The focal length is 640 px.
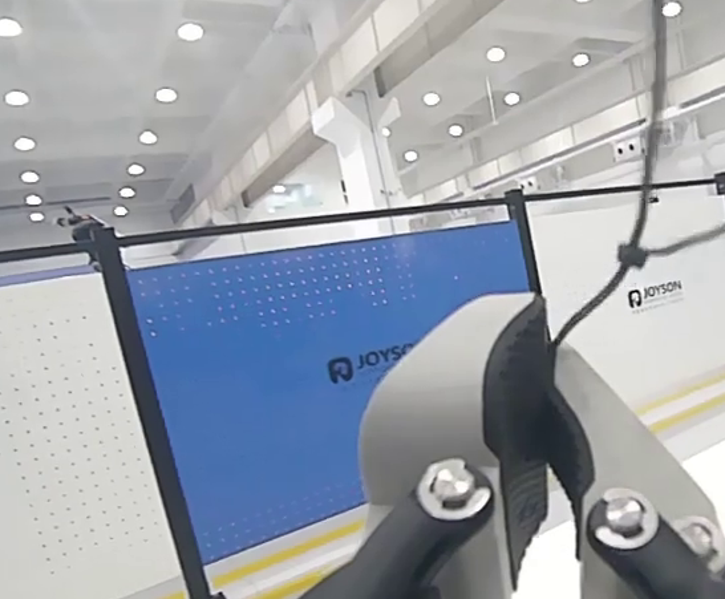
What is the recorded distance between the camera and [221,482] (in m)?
2.167

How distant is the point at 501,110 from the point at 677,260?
3501 millimetres

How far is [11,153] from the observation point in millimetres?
6162

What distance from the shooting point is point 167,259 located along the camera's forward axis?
2265 mm

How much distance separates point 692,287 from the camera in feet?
9.850

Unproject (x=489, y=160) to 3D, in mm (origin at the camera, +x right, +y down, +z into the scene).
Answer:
(1196, -1349, 6105)

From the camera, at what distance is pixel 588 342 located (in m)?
2.759

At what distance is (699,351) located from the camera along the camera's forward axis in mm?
2990

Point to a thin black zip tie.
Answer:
(661, 41)

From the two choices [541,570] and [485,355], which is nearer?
[485,355]

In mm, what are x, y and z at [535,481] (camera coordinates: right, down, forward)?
(33, 36, 119)

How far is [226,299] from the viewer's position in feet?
7.285

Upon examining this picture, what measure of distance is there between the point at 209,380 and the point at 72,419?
1.253 ft

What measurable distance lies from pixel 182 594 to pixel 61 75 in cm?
478.7

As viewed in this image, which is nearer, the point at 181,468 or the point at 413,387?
the point at 413,387

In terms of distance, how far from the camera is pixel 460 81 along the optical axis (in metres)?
5.969

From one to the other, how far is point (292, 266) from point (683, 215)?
78.60 inches

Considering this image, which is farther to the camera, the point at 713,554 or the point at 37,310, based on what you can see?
the point at 37,310
